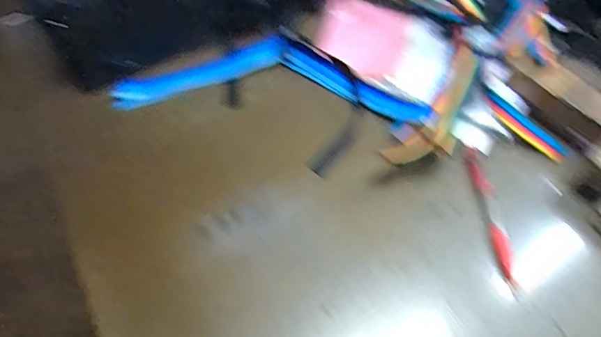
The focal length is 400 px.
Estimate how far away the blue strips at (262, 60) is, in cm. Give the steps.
Endpoints: (112, 95), (431, 107)
Physical size ~ 34.1 cm
Size in the image = sqrt((431 - 112)**2 + (107 - 95)**2) = 319 px
Depth = focal length * physical size / size in the image = 400 * 34.1 / 319 = 42.8 cm
